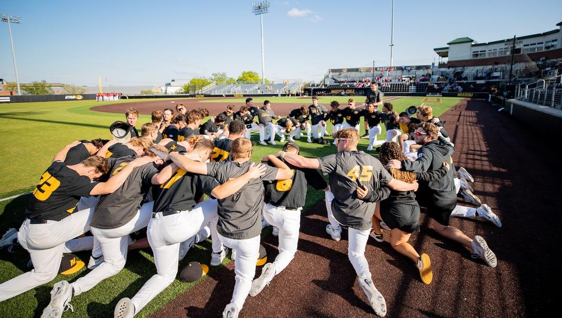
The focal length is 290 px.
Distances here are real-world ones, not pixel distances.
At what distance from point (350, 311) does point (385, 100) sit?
35.8m

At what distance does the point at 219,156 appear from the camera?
5176 mm

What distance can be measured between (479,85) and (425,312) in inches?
2244

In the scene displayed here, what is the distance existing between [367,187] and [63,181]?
145 inches

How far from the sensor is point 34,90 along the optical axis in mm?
67500

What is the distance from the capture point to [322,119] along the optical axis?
1255 centimetres

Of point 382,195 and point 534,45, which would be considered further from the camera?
point 534,45

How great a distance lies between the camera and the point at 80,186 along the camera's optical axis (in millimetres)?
3451

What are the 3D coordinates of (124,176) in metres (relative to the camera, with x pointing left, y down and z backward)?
(1.92, 0.21, -3.52)

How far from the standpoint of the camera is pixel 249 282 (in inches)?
128

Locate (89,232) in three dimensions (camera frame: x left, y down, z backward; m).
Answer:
(3.35, 1.27, -5.00)

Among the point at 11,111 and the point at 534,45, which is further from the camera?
the point at 534,45

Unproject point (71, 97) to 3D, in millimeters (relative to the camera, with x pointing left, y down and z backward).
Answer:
(38982, -11400, -53406)

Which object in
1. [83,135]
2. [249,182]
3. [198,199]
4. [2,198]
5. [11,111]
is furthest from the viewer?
[11,111]

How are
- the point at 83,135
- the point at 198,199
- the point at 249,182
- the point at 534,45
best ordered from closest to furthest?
the point at 249,182 < the point at 198,199 < the point at 83,135 < the point at 534,45

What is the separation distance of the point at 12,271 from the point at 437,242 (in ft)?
20.8

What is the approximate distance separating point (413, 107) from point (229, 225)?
10616mm

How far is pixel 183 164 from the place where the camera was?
3197 millimetres

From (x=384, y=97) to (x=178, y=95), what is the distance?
4264 cm

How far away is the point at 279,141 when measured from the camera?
12.9 m

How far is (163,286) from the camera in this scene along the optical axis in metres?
3.41

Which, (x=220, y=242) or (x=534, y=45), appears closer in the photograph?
(x=220, y=242)

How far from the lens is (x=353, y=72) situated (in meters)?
76.1
